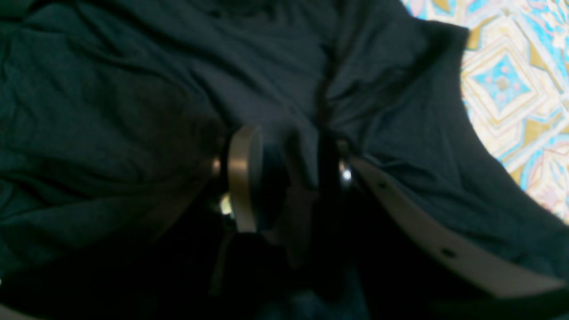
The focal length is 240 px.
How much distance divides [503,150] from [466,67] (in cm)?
5.6

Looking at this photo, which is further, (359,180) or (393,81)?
(393,81)

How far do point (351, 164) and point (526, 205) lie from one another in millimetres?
118

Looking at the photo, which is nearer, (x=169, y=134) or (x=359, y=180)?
(x=359, y=180)

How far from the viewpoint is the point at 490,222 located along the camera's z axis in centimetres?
12.5

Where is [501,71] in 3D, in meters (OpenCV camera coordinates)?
(0.137, -0.056, 0.152)

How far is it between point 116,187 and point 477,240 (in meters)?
0.189

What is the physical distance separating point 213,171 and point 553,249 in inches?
6.83

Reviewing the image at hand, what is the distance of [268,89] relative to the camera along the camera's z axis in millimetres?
135

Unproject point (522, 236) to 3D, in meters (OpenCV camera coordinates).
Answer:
(0.124, 0.040, 0.124)

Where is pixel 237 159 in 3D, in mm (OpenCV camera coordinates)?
(-17, 0, 89)

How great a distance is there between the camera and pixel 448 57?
0.152 metres

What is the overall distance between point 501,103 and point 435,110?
0.049 metres

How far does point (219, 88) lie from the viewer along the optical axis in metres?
0.134

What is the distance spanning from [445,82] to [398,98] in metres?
0.042

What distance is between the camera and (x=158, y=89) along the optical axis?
13.4 cm

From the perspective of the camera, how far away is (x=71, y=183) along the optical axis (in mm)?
128

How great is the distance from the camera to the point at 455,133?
138 mm

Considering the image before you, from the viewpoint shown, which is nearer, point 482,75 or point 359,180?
point 359,180

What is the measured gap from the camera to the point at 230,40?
139 millimetres

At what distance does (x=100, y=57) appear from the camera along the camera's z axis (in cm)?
13.6
